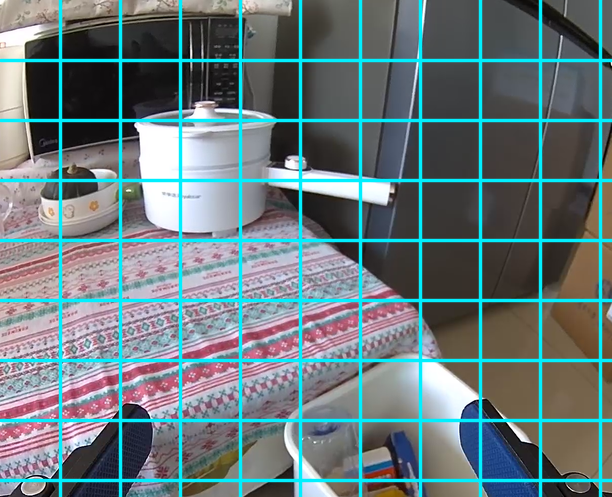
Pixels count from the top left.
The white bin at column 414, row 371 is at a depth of 0.44 meters.
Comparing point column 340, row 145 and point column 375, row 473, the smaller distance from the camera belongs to point column 375, row 473.
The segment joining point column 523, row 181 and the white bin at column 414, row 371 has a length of 0.58 meters.
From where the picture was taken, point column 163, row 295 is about 0.44 meters away.
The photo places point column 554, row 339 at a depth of 0.91 meters.
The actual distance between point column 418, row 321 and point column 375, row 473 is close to 0.21 meters.
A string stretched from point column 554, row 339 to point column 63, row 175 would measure 1.27 meters.
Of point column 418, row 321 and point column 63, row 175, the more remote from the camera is point column 63, row 175.
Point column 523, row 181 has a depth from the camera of 0.76 meters.
